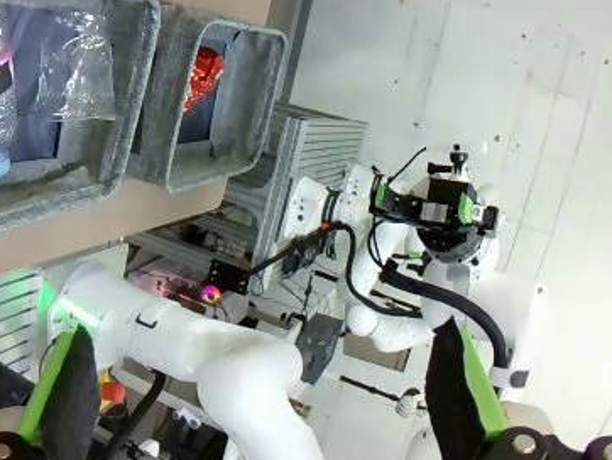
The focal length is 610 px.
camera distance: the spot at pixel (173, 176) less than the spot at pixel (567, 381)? Yes
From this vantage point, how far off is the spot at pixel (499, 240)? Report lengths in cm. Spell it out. Three hundred fifty-two centimetres
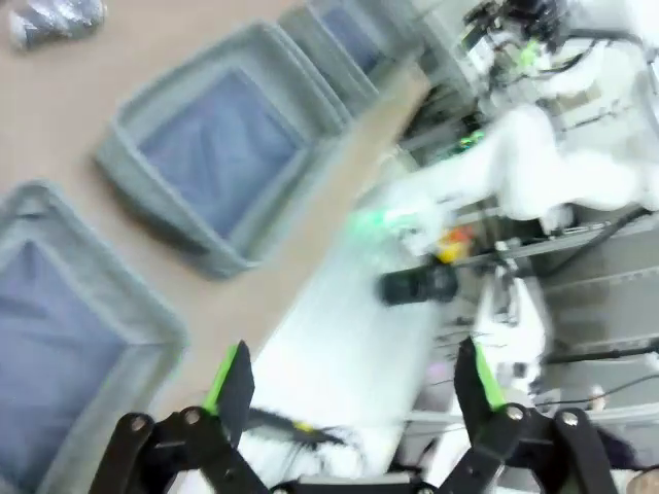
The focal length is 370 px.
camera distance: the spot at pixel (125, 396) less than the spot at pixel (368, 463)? Yes
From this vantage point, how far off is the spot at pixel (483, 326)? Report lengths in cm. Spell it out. One hundred centimetres
